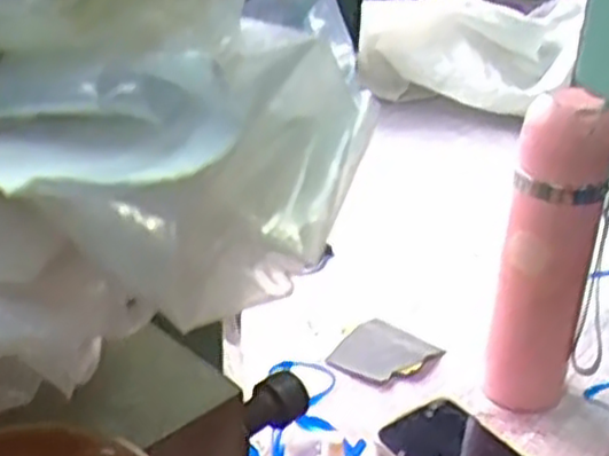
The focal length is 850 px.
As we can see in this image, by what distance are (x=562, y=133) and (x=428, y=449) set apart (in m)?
0.232

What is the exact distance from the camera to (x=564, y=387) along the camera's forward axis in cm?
66.5

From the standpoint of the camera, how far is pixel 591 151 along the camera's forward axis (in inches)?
21.29

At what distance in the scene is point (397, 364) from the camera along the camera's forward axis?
68.4 centimetres

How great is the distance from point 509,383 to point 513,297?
0.258ft

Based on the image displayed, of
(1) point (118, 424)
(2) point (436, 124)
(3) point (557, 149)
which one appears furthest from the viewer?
(2) point (436, 124)

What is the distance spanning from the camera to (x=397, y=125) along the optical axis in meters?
1.253

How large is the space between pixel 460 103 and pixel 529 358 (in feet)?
1.872

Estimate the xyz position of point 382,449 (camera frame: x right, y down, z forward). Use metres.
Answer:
(0.054, 0.154, 0.592)

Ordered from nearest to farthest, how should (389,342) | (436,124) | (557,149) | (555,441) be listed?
(557,149) < (555,441) < (389,342) < (436,124)

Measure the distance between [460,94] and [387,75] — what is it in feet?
0.416

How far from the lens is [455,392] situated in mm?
657

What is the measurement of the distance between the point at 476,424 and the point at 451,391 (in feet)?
0.159

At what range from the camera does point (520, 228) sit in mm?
588

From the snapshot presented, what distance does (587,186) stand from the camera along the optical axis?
22.03 inches

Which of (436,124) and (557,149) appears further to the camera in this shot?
(436,124)

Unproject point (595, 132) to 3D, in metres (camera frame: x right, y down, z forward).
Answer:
(0.179, -0.059, 0.526)

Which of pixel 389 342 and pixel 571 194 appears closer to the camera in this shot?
pixel 571 194

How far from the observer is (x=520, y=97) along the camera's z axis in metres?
1.043

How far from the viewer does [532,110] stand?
57.4cm

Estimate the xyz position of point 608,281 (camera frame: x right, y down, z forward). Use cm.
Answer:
(27.4, 4.8, 77.0)

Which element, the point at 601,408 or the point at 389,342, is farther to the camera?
the point at 389,342

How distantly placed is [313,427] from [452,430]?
9.9 centimetres
